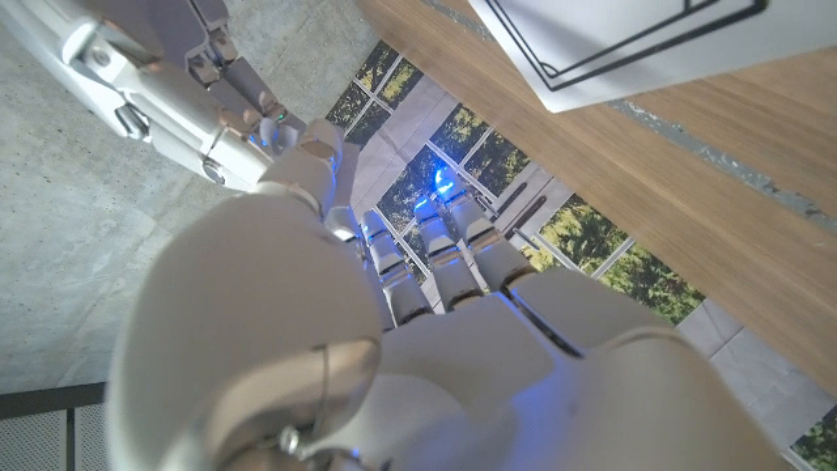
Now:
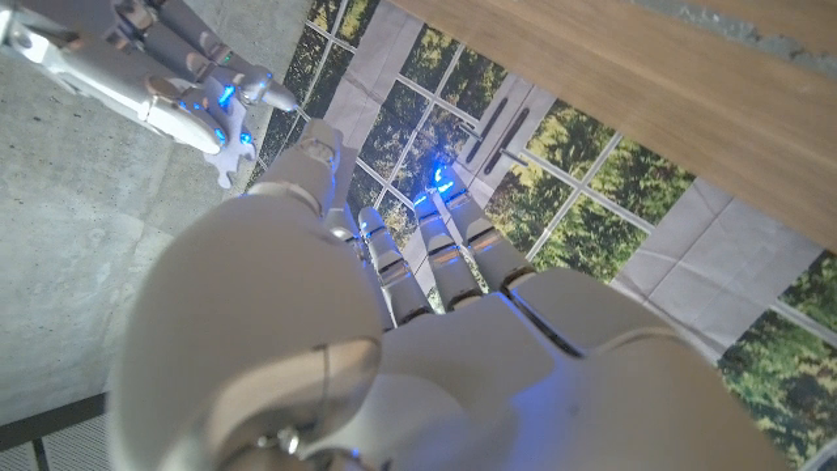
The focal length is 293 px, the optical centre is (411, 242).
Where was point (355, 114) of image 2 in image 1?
[380, 166]
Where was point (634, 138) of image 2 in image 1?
[646, 246]
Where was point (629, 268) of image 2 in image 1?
hidden
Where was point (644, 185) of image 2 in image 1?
[652, 294]
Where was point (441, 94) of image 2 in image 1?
[465, 166]
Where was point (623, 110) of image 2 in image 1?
[637, 219]
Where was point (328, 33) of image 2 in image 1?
[371, 92]
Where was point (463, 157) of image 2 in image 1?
hidden
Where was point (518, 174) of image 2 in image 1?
[528, 256]
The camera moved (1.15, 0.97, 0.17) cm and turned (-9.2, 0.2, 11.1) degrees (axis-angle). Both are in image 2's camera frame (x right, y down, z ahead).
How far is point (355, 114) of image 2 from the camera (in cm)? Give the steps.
Same point in image 1: (380, 166)
Lens distortion: small, but non-square pixels can throw off triangulation
Depth ≈ 71.8 cm
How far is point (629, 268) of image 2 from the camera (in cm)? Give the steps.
Same point in image 1: hidden, so can't triangulate
Depth ≈ 44.8 cm
